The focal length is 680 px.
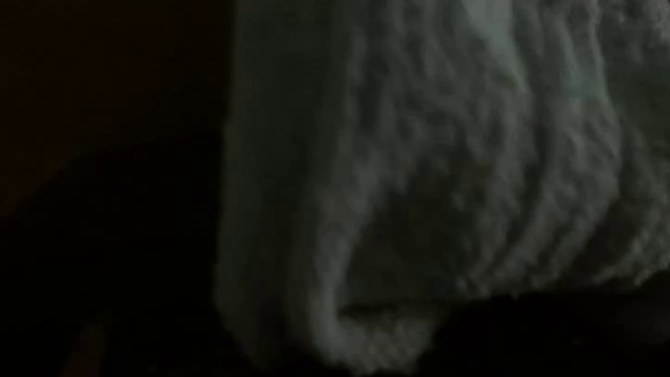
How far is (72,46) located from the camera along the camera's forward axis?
22.9 cm

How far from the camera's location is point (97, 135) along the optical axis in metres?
0.236

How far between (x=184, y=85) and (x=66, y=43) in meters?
0.040

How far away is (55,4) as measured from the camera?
225 mm

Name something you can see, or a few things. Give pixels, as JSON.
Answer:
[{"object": "towel", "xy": [472, 111]}]

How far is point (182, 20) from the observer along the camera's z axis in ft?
0.764

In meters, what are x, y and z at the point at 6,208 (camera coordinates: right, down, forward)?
(-0.113, 0.007, 0.236)

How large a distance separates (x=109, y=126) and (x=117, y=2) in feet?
0.135

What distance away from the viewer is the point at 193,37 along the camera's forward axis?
23.4cm

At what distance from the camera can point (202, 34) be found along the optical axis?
0.770 ft

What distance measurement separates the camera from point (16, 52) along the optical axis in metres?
0.226

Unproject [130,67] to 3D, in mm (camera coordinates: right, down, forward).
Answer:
(-69, -41, 233)

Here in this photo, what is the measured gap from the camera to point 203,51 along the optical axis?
0.236 meters
